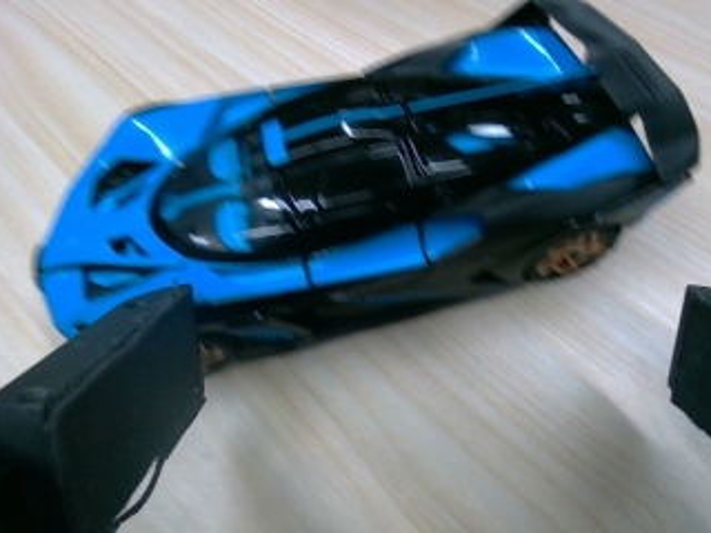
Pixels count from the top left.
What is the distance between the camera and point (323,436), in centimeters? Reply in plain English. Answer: From where the picture was taken, point (323,436) is about 10.6 cm away.
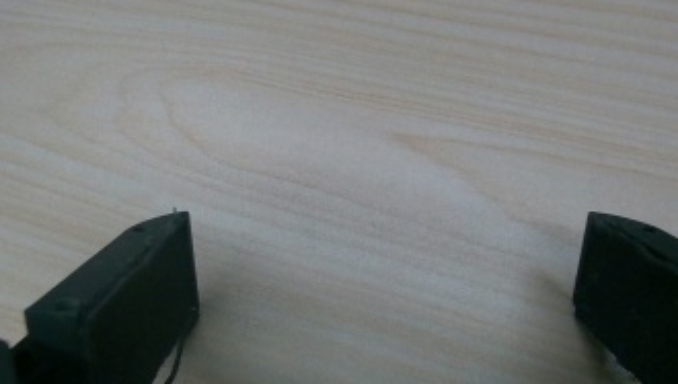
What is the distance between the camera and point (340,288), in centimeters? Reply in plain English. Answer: From where the picture was taken, point (340,288) is about 10.2 cm away.
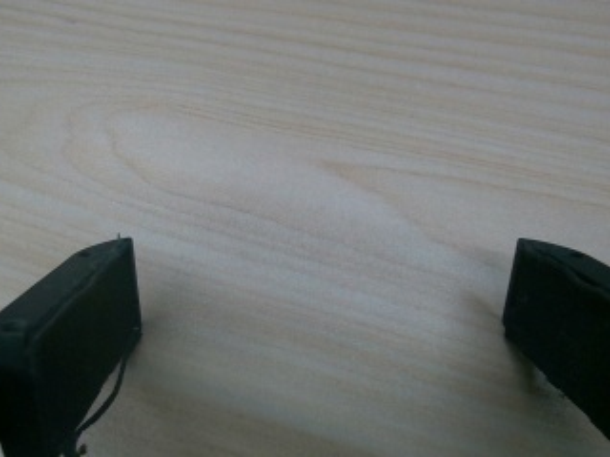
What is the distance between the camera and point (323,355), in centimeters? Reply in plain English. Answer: From where the picture was taken, point (323,355) is about 9.7 cm away.
